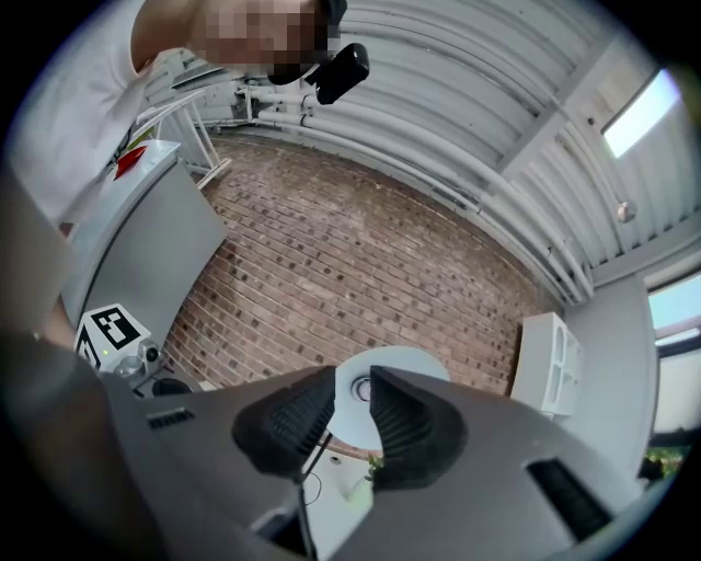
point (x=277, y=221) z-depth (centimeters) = 93.7
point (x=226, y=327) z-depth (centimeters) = 71.6
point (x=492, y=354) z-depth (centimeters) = 88.1
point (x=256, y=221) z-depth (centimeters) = 91.9
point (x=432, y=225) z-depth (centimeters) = 112.1
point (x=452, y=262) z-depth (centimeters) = 104.6
